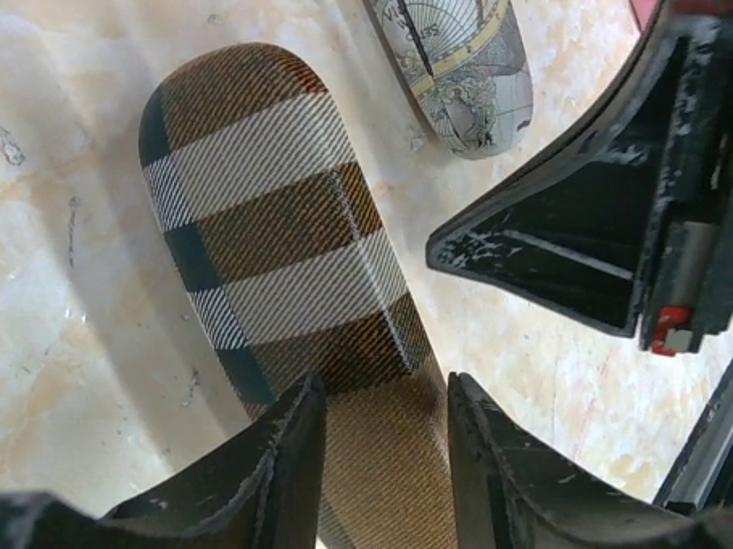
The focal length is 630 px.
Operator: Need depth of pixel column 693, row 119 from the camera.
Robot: 160 mm
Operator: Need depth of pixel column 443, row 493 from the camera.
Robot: 158 mm
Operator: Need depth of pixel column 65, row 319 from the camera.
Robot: 169 mm
